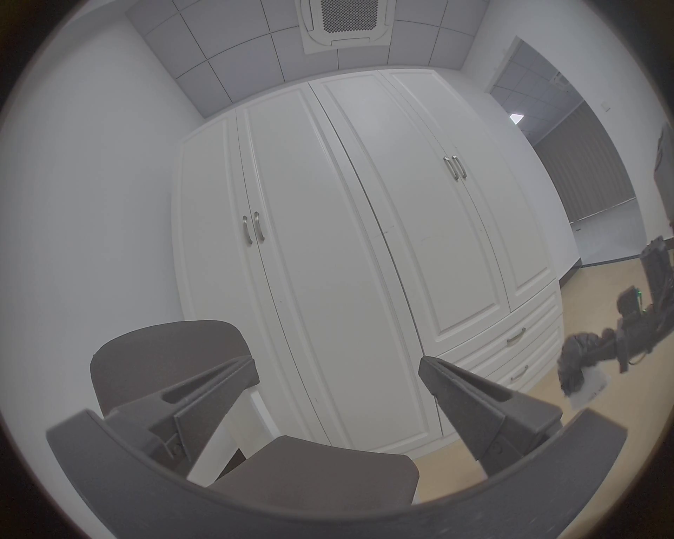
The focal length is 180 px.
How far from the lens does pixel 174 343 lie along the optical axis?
29.8cm

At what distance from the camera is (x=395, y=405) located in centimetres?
50.6

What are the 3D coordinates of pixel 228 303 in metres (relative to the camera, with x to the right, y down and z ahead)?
(-0.372, 0.113, 0.563)

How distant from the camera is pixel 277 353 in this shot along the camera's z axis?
1.770 feet

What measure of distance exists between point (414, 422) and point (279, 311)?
0.611 meters

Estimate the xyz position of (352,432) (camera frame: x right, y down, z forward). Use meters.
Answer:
(0.057, 0.563, 0.500)

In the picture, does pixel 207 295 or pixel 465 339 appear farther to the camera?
pixel 207 295

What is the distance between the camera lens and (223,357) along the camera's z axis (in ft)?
1.222

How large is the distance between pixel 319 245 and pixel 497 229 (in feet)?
2.248

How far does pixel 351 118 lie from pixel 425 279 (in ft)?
2.305

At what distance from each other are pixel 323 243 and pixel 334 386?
0.461 metres

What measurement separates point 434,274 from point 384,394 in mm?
422

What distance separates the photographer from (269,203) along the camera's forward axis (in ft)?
1.943

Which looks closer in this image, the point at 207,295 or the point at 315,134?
the point at 207,295

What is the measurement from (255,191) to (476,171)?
88.6cm

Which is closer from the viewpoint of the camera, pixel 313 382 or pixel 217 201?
pixel 313 382

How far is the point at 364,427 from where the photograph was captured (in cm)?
50.1

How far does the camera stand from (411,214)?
568mm

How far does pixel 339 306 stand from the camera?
54.8 centimetres

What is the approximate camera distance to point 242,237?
0.584m

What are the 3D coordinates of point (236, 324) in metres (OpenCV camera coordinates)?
(-0.339, 0.181, 0.553)
